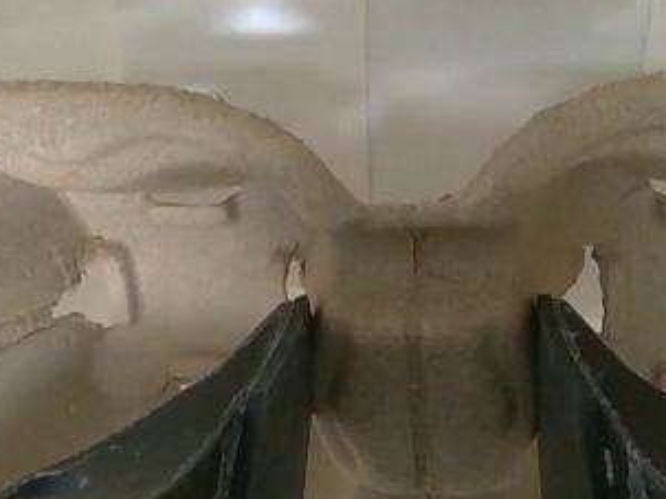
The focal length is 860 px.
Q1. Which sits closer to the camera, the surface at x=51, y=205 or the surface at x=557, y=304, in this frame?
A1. the surface at x=557, y=304

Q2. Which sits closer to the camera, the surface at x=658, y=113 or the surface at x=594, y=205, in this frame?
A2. the surface at x=658, y=113

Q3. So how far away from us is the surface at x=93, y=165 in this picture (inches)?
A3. approximately 5.4 inches

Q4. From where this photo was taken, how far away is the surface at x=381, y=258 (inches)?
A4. approximately 5.3 inches

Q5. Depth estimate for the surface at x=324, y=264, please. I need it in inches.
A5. approximately 5.4 inches

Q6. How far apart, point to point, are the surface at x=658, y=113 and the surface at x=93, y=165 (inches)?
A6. approximately 3.4 inches

